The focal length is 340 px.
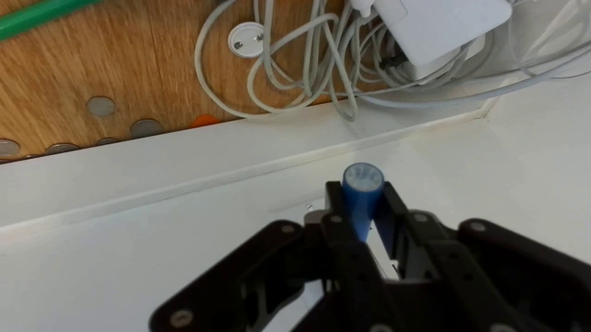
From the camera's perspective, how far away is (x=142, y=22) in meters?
0.216

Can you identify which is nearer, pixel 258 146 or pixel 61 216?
pixel 61 216

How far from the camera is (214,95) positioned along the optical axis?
0.284 m

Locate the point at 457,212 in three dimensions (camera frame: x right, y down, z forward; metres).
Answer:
(0.149, 0.041, 0.314)

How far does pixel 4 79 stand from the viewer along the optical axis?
8.19 inches

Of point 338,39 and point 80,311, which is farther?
point 338,39

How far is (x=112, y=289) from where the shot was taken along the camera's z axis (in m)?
0.220

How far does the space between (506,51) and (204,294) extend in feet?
1.118

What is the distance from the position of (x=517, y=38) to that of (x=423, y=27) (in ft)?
0.433

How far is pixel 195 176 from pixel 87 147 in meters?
0.090

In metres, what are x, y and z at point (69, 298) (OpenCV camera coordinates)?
(-0.143, 0.082, 0.213)

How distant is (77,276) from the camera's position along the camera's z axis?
0.727 ft

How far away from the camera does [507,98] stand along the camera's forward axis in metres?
0.388

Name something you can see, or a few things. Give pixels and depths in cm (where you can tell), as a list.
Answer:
- blue marker (362,196): 15.2 cm
- adapter (438,23): 25.5 cm
- cream closet wall (508,171): 36.2 cm
- green stick (42,19): 18.5 cm
- light switch (298,212)

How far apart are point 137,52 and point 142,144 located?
82 mm

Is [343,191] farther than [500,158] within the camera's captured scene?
No

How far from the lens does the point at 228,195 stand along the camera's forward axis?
11.06 inches

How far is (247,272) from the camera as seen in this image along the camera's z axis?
0.320ft
